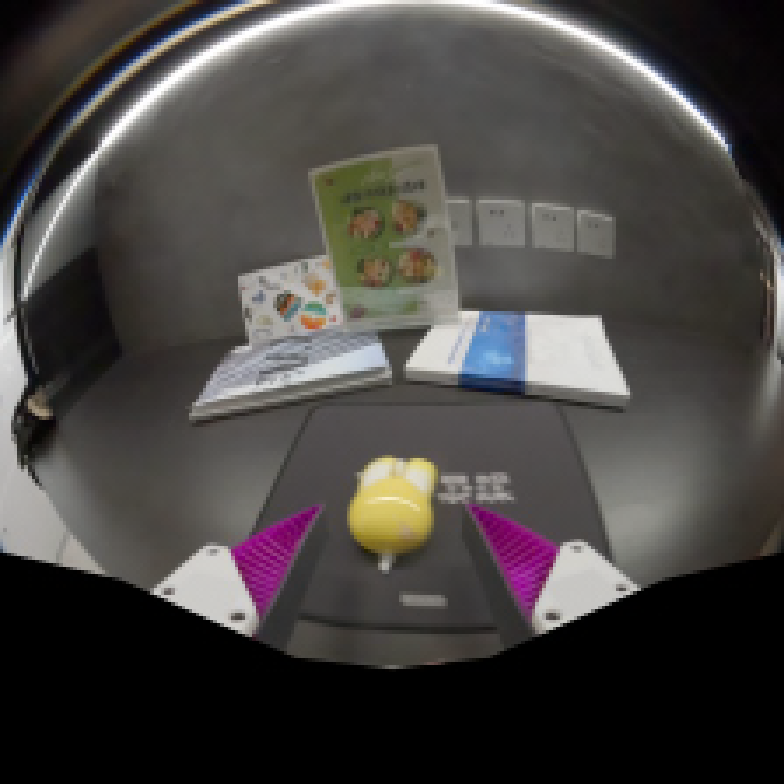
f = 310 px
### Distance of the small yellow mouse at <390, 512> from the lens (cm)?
It's roughly 19.2 centimeters from the lens.

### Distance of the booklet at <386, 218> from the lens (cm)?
It's roughly 43.4 centimeters from the lens.

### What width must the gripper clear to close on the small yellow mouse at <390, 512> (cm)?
Around 5.5 centimeters across.

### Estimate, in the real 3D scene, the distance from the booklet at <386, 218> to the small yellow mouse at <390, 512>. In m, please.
Estimated: 0.430 meters.

